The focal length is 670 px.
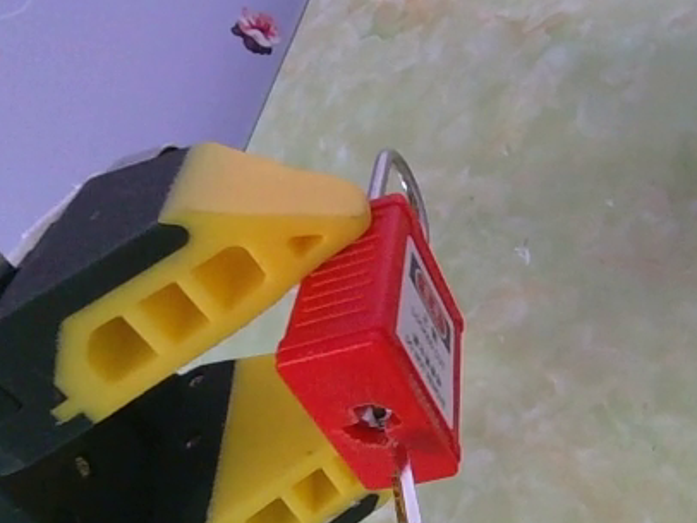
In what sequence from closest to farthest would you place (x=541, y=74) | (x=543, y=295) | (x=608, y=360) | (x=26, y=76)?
(x=608, y=360), (x=543, y=295), (x=541, y=74), (x=26, y=76)

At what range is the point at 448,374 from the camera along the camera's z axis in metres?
0.129

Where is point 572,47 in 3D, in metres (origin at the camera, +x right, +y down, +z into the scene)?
(0.112, -0.107, 0.331)

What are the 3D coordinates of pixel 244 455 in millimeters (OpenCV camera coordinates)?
(-23, 44, 152)

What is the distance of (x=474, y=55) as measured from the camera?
0.385 m

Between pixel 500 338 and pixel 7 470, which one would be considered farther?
pixel 500 338

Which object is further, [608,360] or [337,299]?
[608,360]

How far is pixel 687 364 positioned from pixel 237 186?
0.188 metres

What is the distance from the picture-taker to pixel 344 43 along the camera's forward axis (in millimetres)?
496

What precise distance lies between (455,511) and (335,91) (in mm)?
308

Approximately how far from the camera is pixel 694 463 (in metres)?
0.220

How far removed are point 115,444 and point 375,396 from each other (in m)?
0.078

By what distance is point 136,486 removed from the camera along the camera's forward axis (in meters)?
0.158

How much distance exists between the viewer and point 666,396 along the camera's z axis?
0.773ft

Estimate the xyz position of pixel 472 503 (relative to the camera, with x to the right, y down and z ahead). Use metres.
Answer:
(0.055, 0.106, 0.283)

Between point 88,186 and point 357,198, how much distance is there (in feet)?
0.203

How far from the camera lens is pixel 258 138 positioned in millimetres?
545

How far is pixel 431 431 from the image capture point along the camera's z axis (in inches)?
4.55

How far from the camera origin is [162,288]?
0.123 meters

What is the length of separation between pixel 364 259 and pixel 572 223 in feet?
0.651

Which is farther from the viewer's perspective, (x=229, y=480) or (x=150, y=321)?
(x=229, y=480)

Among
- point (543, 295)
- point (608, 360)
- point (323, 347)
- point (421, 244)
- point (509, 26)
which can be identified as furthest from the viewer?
point (509, 26)
